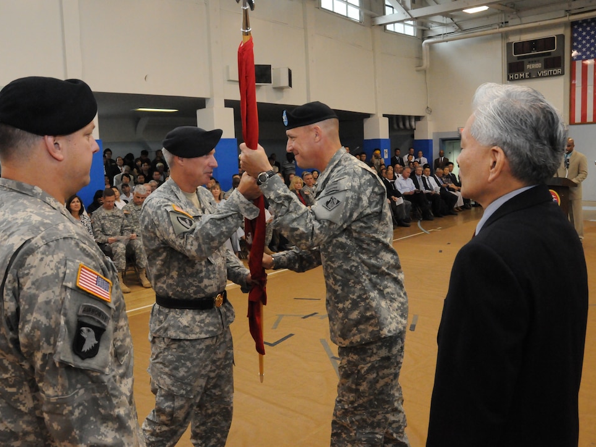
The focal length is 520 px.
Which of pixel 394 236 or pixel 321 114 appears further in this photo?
pixel 394 236

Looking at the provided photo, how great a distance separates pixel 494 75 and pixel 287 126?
50.5ft

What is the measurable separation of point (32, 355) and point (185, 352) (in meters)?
1.22

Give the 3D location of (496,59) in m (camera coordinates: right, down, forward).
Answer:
(6.09, -5.03, 16.06)

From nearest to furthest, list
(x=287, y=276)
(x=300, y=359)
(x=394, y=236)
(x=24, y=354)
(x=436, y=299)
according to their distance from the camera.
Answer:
(x=24, y=354)
(x=300, y=359)
(x=436, y=299)
(x=287, y=276)
(x=394, y=236)

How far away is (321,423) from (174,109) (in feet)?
35.7

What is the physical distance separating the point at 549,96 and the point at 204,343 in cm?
1527

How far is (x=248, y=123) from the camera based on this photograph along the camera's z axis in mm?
2217

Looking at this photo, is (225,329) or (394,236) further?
(394,236)

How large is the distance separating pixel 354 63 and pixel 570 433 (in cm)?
1376

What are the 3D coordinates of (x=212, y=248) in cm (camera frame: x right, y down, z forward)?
(-35, 10, 213)

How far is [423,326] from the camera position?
4.79 m

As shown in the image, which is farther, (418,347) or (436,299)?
(436,299)

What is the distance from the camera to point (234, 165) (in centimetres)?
1047

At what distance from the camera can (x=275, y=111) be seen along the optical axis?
47.3 ft

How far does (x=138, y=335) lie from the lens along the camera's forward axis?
15.7 ft

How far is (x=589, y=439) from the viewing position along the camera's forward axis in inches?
111

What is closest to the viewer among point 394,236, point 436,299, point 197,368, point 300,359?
point 197,368

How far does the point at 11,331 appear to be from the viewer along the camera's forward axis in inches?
43.5

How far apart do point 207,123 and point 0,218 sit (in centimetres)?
911

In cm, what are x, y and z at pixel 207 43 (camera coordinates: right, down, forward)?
(-174, -345, 987)

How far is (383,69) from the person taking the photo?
15.3 metres

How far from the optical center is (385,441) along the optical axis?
7.81ft
